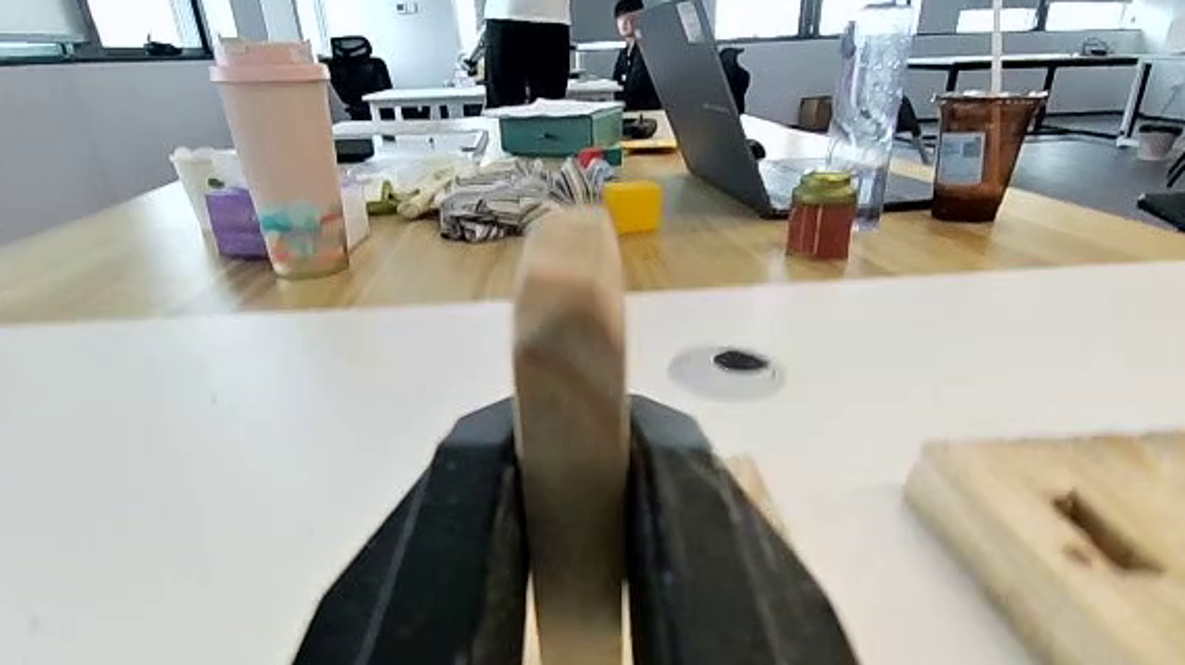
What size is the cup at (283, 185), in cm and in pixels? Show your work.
True size ≈ 16.2 cm
Edge pixels: (266, 43), (294, 276)
Apparent size = √((294 − 266)² + (276 − 43)²) = 235 px
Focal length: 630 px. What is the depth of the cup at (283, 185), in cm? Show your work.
Distance = focal length × true size / apparent size = 630 × 16.2 / 235 = 43.4 cm
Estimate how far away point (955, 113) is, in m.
0.546
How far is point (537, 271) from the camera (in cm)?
7.0
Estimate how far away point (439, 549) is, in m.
0.063
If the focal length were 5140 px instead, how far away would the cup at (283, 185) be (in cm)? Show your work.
Distance = focal length × true size / apparent size = 5140 × 16.2 / 235 = 354.3 cm
